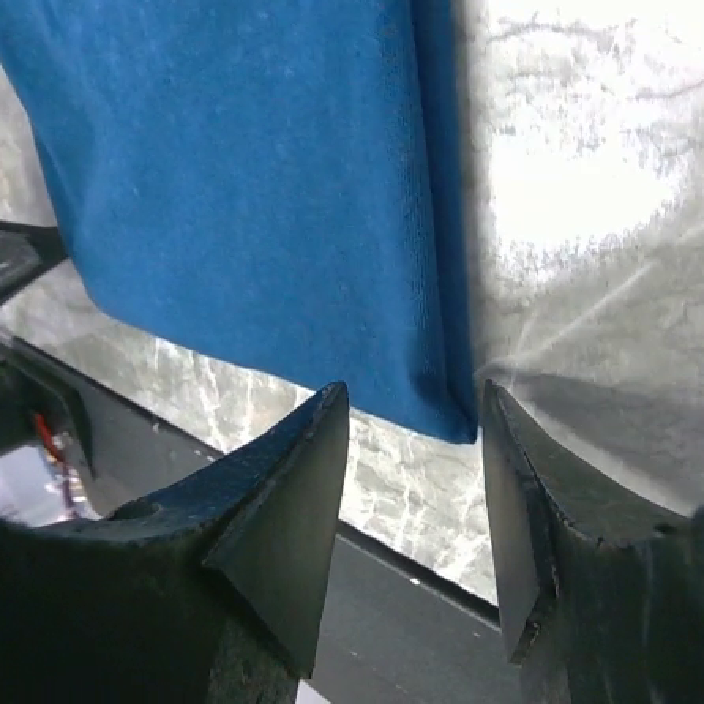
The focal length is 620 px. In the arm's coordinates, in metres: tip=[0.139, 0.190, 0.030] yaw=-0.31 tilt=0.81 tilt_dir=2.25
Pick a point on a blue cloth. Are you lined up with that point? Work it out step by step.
Blue cloth: at (239, 104)
Going straight down, the gripper lands at: (446, 378)
Gap right in the picture: about -0.069 m
Gap up in the picture: about 0.061 m
Picture right, in the arm's axes = (cos(yaw), sin(yaw)) = (cos(-0.31), sin(-0.31)) = (0.952, -0.305)
Picture up, in the arm's axes = (-sin(yaw), cos(yaw)) = (0.305, 0.952)
Move = gap right * picture right + gap up * picture up = -0.069 * (0.952, -0.305) + 0.061 * (0.305, 0.952) = (-0.047, 0.079) m
New position = tip + move = (0.139, 0.190) + (-0.047, 0.079) = (0.092, 0.269) m
Distance to move = sqrt((-0.047)^2 + 0.079^2) = 0.092 m
Lined up (within 0.02 m)? 0.092 >= 0.02, so no
